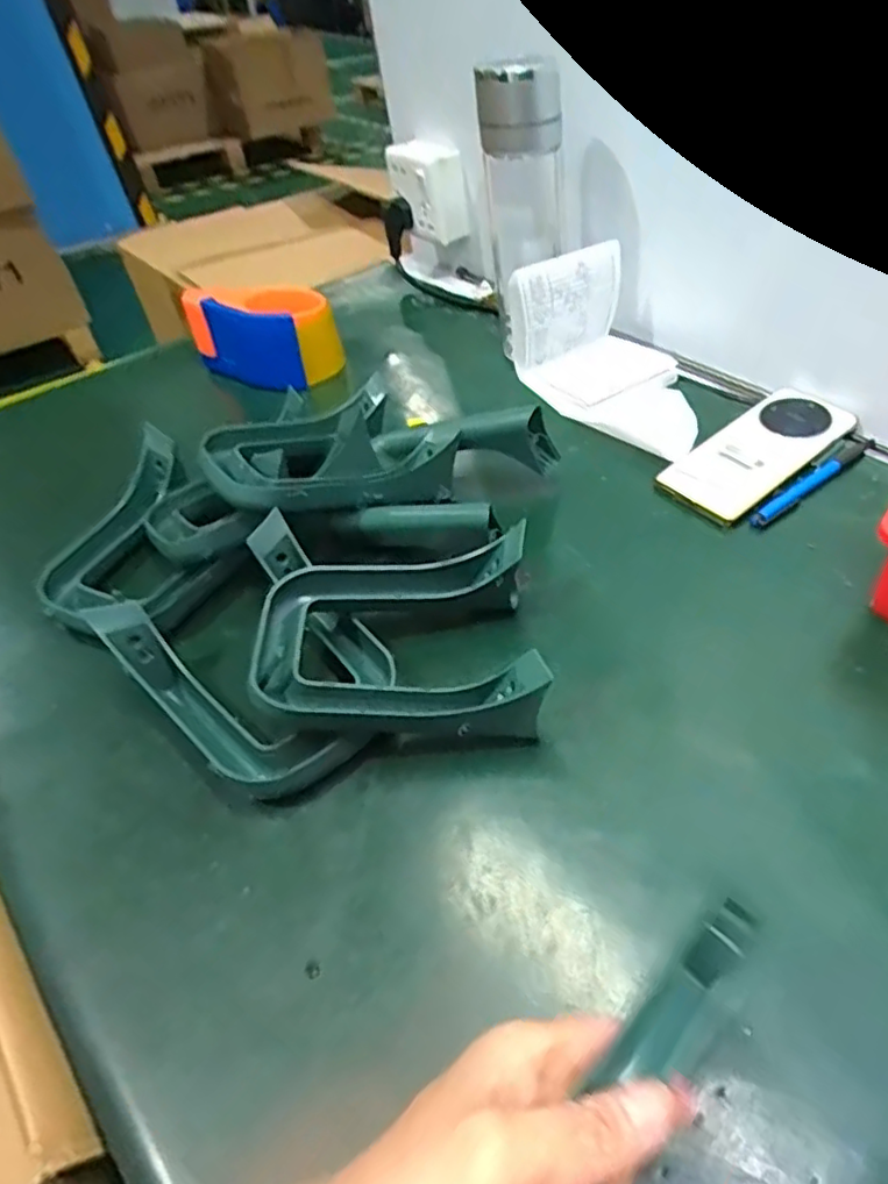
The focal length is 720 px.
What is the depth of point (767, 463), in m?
0.559
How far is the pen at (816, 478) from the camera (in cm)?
54.4
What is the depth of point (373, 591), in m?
0.405
